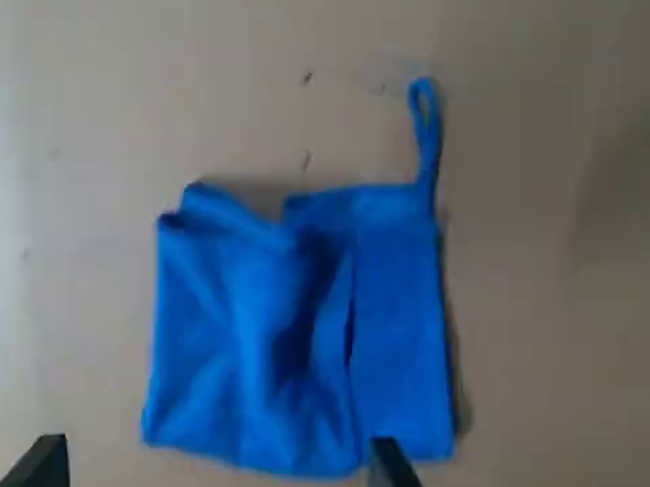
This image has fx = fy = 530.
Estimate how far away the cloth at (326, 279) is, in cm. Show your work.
Actual size ≈ 13.5 cm
Edges: (157, 287), (440, 275)
Size in the image = √((440 − 157)² + (287 − 275)²) = 283 px
Distance = focal length × actual size ÷ size in the image = 530 × 13.5 ÷ 283 = 25.3 cm
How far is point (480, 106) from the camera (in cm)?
22.7
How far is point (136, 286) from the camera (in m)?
0.268
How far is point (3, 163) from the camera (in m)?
0.251
